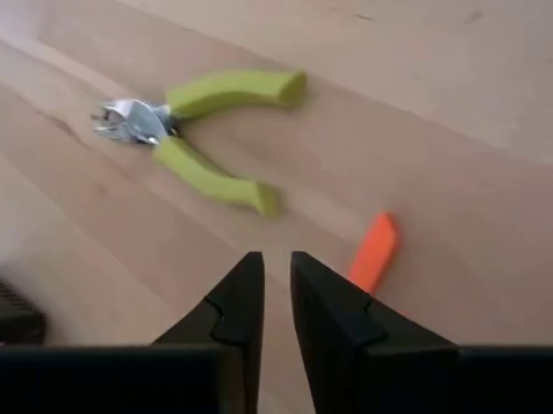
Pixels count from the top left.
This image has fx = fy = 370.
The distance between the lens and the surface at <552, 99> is 0.140 meters.
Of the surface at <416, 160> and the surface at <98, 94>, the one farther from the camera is the surface at <98, 94>.
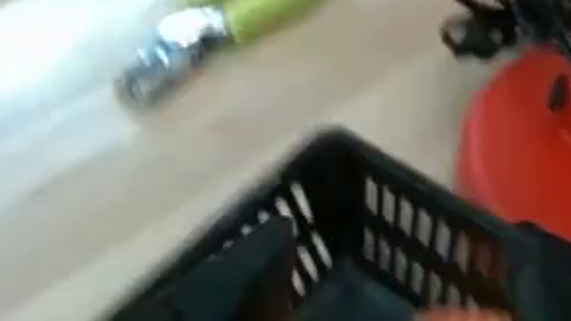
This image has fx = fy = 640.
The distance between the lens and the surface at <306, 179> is 0.208 meters.
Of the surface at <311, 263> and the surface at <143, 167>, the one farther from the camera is the surface at <143, 167>.
